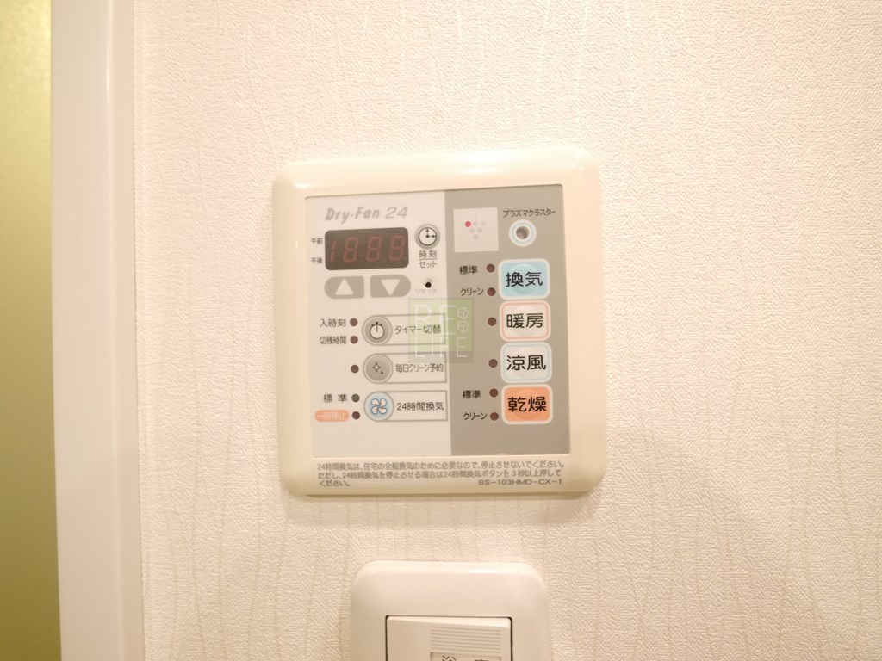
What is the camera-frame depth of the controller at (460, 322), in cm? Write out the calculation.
Edge pixels: (442, 154), (442, 495)
Real size parallel to the image plane: about 11.7 cm
Size in the image = 495 - 154 = 341 px
Focal length: about 360 px
Depth = focal length * real size / size in the image = 360 * 11.7 / 341 = 12.4 cm
